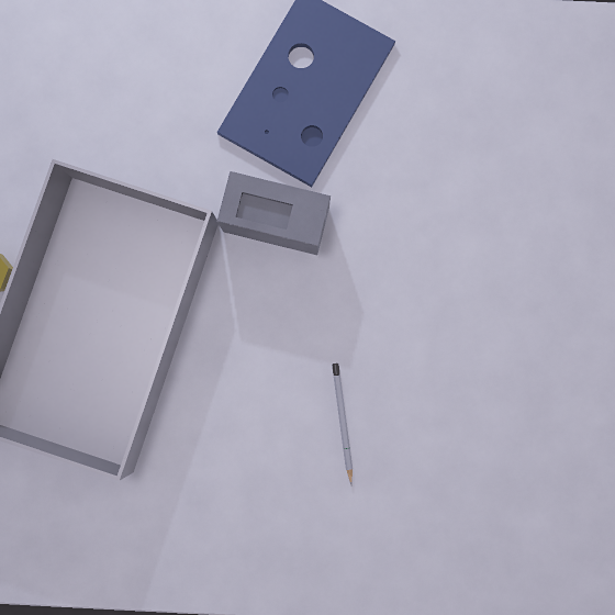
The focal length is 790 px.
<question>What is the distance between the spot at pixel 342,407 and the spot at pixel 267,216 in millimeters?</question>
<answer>207</answer>
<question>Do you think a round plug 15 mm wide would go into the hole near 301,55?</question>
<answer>yes</answer>
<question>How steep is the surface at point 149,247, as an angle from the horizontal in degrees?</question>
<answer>0</answer>
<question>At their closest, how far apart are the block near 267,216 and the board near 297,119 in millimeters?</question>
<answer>17</answer>
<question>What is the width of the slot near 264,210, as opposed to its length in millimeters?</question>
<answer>25</answer>
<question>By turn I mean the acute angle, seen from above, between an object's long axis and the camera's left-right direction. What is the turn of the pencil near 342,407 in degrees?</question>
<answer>83</answer>
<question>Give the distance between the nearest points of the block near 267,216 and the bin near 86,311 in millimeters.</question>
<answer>7</answer>
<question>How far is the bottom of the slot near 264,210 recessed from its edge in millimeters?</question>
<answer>7</answer>
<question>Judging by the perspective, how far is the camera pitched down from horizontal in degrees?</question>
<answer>85</answer>
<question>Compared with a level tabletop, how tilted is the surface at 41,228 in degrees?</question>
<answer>90</answer>
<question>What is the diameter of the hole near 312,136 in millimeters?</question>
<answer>23</answer>
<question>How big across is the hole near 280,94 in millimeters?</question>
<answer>17</answer>
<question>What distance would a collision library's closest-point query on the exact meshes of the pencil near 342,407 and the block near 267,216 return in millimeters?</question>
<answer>114</answer>
